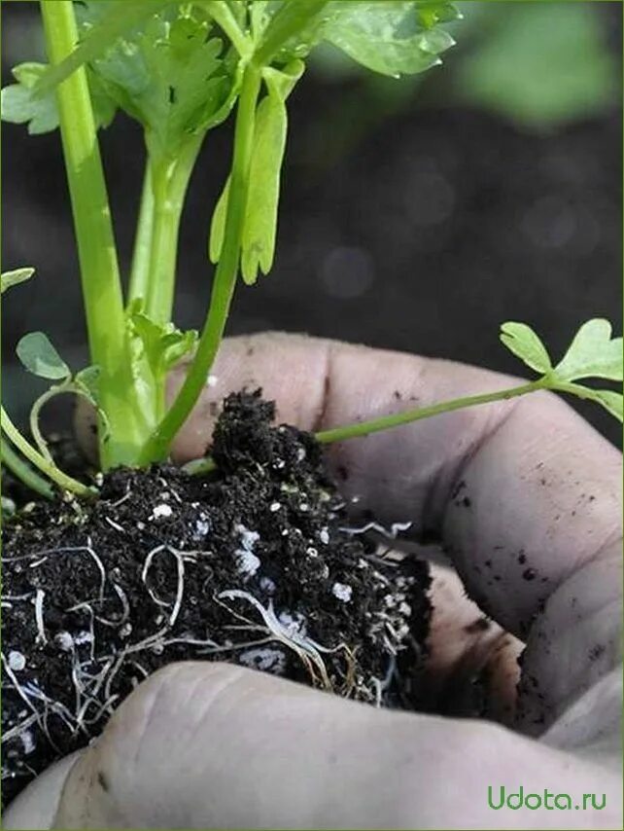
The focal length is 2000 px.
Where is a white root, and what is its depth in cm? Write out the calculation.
Pixel: (285, 634)
Endpoints: (230, 589), (330, 682)
Size in pixels = √((330 − 230)² + (682 − 589)²) = 137 px
True size ≈ 1.7 cm
Depth = focal length × true size / size in pixels = 2000 × 1.7 / 137 = 24.8 cm
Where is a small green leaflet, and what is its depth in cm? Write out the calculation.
Pixel: (261, 177)
Endpoints: (244, 280), (294, 60)
Size in pixels = √((294 − 244)² + (280 − 60)²) = 226 px
True size ≈ 2.6 cm
Depth = focal length × true size / size in pixels = 2000 × 2.6 / 226 = 23.0 cm
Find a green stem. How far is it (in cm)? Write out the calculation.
Pixel: (221, 276)
Endpoints: (162, 457), (259, 72)
Size in pixels = √((259 − 162)² + (457 − 72)²) = 397 px
True size ≈ 4.8 cm
Depth = focal length × true size / size in pixels = 2000 × 4.8 / 397 = 24.2 cm
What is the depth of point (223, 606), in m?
0.247
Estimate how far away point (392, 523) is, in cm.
29.1
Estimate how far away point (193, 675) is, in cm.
21.9
